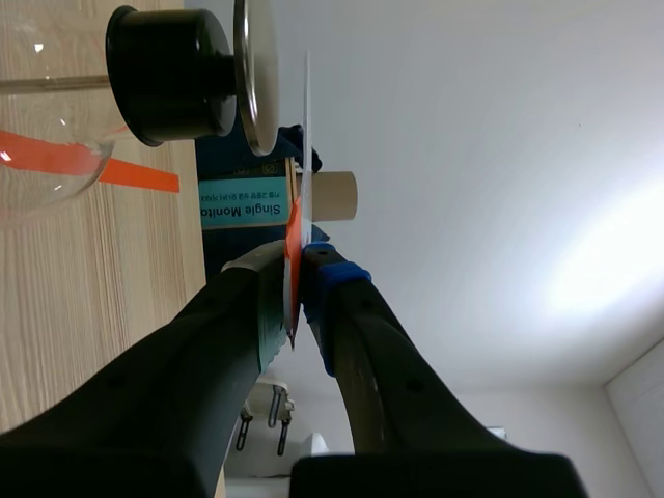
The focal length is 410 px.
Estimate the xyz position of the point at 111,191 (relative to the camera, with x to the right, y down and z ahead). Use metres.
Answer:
(-0.175, -0.042, 0.310)

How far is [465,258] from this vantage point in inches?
59.25

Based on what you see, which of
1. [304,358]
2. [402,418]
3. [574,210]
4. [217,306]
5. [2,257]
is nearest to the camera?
[402,418]

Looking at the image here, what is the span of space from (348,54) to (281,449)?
2202 millimetres

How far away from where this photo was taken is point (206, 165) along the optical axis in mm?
540

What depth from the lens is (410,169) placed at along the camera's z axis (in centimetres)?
120.3

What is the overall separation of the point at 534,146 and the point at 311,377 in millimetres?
1658

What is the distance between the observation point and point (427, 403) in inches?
2.50

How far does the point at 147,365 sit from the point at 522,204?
4.568 feet

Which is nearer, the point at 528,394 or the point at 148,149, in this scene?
the point at 148,149

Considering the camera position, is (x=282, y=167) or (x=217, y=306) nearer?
(x=217, y=306)

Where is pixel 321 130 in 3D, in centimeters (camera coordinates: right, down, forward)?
(-4.7, -31.7, 110.5)

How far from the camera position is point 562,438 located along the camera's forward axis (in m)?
2.280

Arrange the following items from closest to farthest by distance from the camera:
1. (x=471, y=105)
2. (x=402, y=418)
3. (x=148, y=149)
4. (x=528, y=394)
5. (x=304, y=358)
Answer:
(x=402, y=418) < (x=148, y=149) < (x=471, y=105) < (x=304, y=358) < (x=528, y=394)

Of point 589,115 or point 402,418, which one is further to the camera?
point 589,115

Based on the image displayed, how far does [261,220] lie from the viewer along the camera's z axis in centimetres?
57.3

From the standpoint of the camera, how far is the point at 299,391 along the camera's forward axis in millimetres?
2404

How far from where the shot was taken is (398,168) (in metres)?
1.199

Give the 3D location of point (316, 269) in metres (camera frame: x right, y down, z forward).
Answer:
(-0.006, 0.006, 0.109)

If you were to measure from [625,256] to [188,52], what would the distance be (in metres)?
1.777

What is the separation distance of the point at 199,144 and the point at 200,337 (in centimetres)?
49.5

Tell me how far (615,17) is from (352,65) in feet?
2.013

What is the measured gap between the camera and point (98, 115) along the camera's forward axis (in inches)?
4.69
